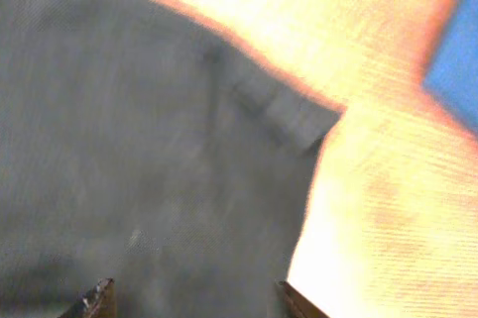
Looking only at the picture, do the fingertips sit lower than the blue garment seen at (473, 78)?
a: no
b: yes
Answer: b
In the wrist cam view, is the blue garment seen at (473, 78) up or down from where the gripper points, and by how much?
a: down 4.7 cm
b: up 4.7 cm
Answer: b
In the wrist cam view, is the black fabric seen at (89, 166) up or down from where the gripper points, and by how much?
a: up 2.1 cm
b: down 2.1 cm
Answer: a
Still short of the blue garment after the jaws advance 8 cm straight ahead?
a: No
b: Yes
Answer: b
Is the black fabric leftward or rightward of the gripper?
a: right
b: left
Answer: b
